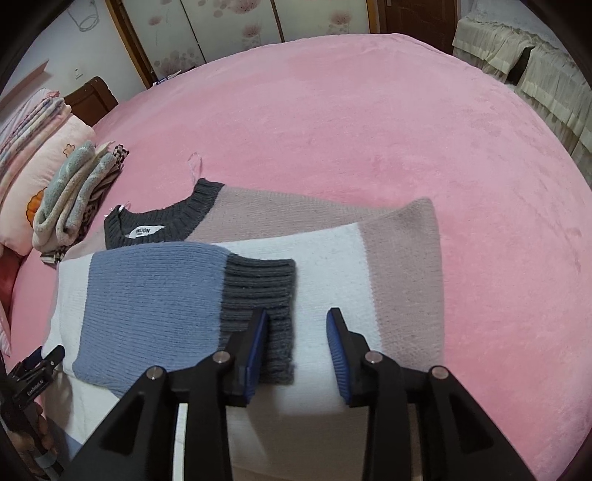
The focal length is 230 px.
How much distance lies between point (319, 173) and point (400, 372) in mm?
151

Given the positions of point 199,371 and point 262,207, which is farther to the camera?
point 262,207

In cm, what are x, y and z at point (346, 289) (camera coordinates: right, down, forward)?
(2.7, 1.8, 11.8)

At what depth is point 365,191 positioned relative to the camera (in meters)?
0.15

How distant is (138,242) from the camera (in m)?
0.17

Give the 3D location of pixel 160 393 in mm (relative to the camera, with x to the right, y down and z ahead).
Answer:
(-43, 44, 52)

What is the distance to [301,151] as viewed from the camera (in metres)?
0.19

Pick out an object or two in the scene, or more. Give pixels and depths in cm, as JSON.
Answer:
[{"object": "dark cuff", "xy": [266, 296], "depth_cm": 12.0}, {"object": "sweater", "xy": [333, 259], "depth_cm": 12.9}, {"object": "pink bed", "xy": [370, 111], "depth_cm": 21.0}, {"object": "neck label", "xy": [148, 232], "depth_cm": 17.2}]

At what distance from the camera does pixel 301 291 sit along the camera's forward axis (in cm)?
12.3

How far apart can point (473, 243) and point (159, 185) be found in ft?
1.02

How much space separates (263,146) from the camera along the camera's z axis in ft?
0.68

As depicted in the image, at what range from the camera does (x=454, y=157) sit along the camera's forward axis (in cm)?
15.4

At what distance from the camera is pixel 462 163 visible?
0.15 metres

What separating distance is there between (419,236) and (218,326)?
0.421ft

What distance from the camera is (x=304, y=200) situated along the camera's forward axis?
0.517ft

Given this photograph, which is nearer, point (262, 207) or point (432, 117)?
point (262, 207)

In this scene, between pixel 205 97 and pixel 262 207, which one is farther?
pixel 205 97

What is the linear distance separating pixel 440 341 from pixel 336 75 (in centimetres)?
41.2
